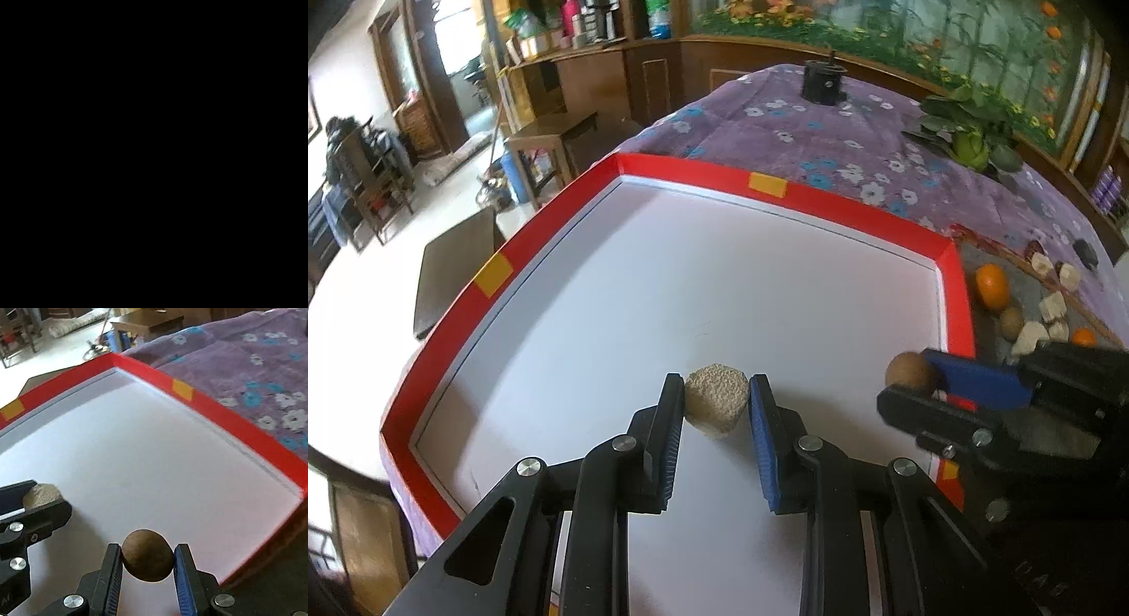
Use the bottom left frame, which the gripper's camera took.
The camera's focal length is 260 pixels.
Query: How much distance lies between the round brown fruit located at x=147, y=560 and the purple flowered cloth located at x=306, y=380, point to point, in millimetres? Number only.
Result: 274
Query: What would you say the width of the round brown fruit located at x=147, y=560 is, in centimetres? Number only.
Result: 2.4
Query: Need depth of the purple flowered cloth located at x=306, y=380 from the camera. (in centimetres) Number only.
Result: 23.3
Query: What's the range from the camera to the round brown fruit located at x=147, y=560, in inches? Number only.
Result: 4.3
